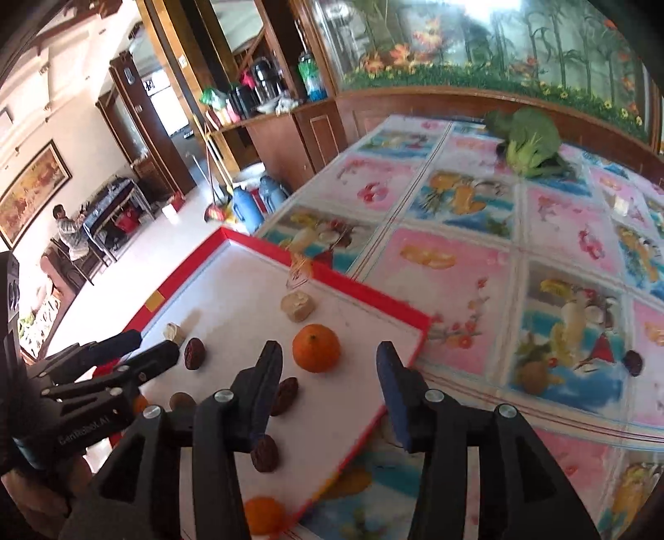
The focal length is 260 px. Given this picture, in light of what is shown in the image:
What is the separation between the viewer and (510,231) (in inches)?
8.51

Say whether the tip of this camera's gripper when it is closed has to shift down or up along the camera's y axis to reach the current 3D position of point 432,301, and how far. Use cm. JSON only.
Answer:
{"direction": "up", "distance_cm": 2.0}

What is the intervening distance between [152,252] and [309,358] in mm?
2742

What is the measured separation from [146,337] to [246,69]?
187.8 centimetres

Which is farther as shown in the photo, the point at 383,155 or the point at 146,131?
the point at 146,131

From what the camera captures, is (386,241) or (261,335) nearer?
(261,335)

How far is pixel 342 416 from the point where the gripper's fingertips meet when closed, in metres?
0.059

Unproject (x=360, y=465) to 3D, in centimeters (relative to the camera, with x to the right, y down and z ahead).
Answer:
(2.0, 11.8, 13.2)

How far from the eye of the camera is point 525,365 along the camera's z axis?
5.39 inches

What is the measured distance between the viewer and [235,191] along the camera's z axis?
59.75 inches

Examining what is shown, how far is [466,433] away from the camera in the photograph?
56 millimetres

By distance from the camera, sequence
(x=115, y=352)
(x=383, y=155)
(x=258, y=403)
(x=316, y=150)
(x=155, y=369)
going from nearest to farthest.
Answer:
(x=258, y=403) → (x=155, y=369) → (x=115, y=352) → (x=383, y=155) → (x=316, y=150)

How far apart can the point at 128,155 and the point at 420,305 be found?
5040mm

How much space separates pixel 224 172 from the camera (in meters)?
1.840

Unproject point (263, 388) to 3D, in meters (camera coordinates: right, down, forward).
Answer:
(-0.024, 0.039, 0.085)

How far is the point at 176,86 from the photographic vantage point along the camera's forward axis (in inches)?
52.93

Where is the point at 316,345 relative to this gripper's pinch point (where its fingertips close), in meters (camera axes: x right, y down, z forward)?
(-0.009, 0.005, 0.032)

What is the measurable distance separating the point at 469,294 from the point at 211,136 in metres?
2.069

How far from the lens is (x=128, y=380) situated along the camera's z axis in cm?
10.2

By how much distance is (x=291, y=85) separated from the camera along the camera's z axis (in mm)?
1138

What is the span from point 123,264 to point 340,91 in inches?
113.52

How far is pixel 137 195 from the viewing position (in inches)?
103.13

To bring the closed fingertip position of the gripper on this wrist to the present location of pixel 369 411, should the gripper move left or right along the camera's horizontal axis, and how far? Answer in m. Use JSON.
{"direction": "right", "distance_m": 0.026}

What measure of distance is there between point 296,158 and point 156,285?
4.865 feet

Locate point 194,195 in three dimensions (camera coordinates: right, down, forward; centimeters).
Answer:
(-175.4, -111.9, 287.7)

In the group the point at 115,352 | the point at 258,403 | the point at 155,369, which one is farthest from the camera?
the point at 115,352
